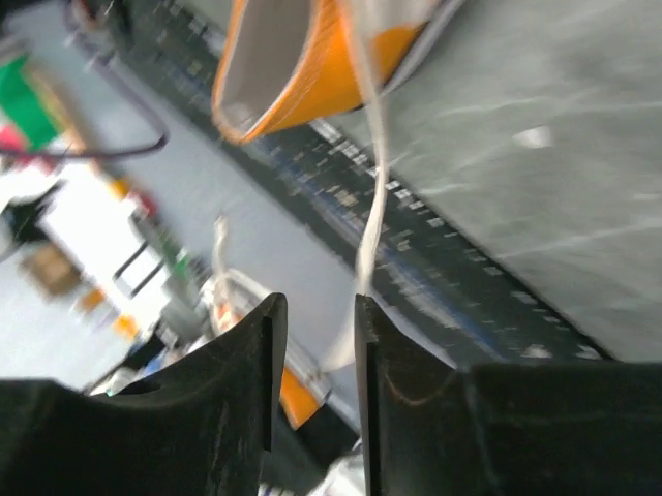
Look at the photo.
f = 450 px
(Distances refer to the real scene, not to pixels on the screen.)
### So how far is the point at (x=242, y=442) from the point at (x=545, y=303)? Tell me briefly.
roughly 184 mm

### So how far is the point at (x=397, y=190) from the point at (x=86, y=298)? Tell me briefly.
roughly 2967 mm

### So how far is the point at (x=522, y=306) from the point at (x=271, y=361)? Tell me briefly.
roughly 162 mm

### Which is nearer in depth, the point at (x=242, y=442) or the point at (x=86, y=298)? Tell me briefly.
Closer: the point at (x=242, y=442)

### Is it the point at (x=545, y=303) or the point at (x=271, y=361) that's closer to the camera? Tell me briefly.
I'd say the point at (x=271, y=361).

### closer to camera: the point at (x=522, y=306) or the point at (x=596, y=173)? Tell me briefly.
The point at (x=596, y=173) is in front.

